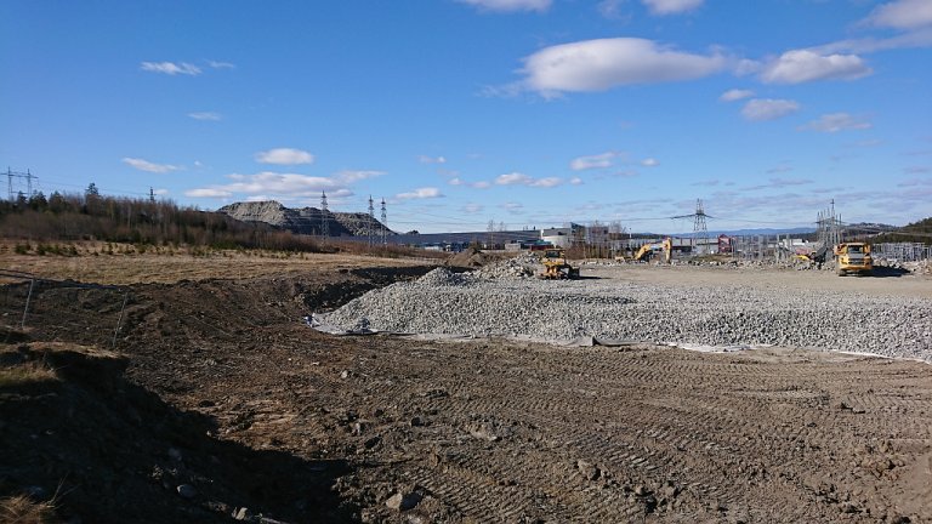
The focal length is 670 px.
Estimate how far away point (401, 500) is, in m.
6.176
